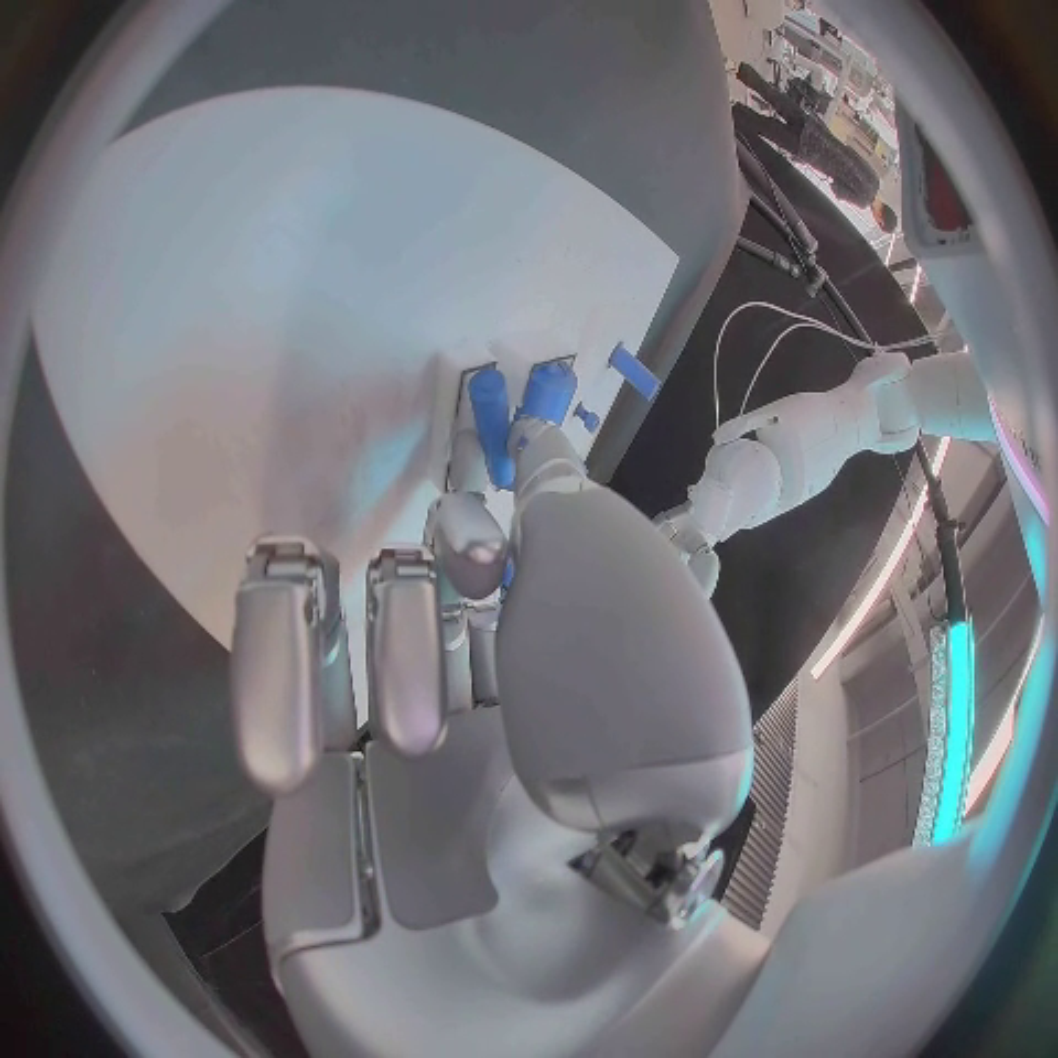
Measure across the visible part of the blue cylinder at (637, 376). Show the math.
True span ≈ 4.4 cm
Opposite edges: (613, 352), (655, 394)
Span in the image = sqrt((655 - 613)^2 + (394 - 352)^2) = 59 px
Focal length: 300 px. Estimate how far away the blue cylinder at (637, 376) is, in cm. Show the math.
Depth = focal length * true span / span in the image = 300 * 4.4 / 59 = 22.4 cm
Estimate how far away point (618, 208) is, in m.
0.125
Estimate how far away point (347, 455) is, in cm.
9.9
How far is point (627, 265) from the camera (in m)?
0.169
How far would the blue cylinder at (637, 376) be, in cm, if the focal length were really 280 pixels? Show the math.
Depth = focal length * true span / span in the image = 280 * 4.4 / 59 = 20.9 cm
